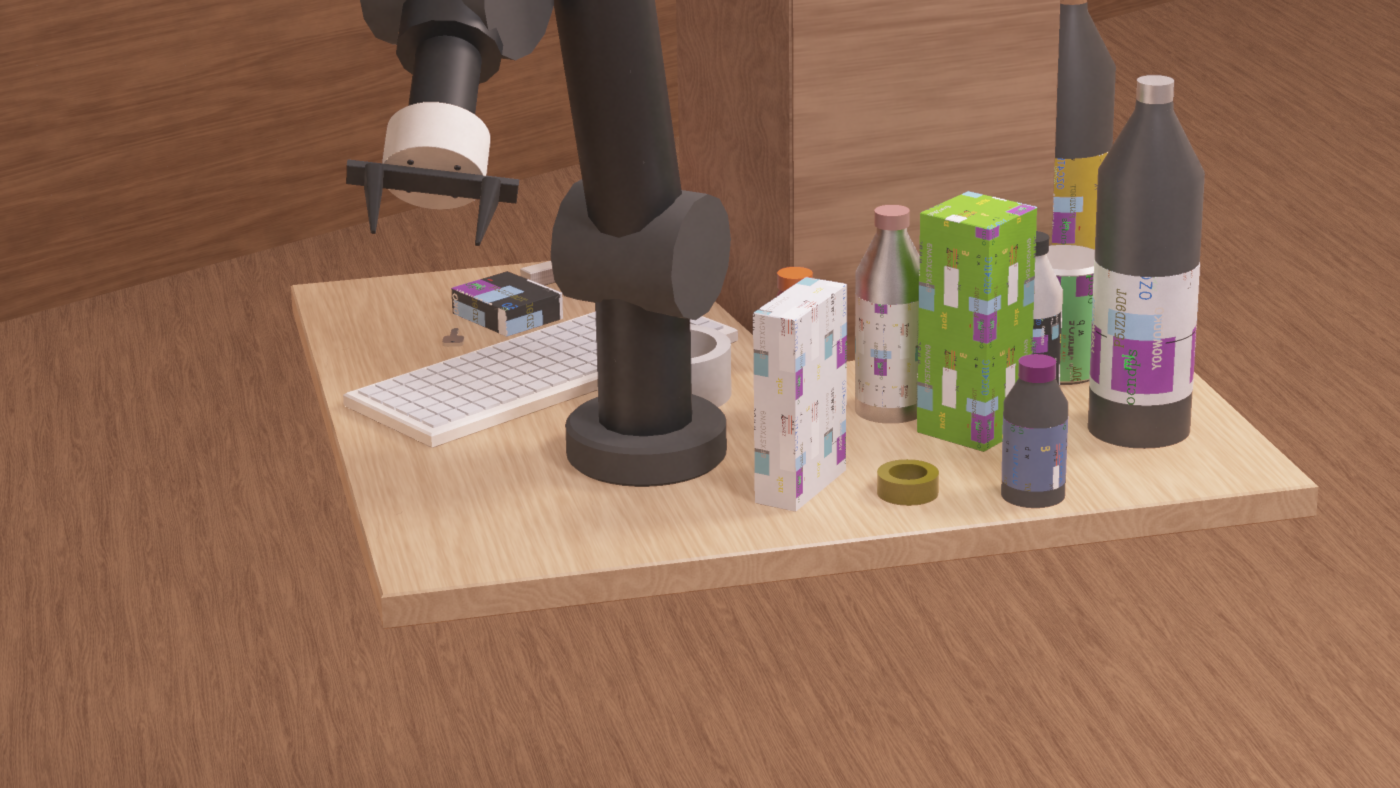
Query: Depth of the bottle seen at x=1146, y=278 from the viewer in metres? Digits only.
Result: 2.29
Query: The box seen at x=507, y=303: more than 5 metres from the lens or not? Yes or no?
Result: No
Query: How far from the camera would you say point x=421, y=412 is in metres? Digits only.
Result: 2.41
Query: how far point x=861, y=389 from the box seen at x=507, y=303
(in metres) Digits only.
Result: 0.39
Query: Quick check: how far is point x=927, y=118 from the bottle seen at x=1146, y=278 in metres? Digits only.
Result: 0.30
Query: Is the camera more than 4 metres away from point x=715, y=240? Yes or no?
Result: No
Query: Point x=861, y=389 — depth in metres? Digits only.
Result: 2.41
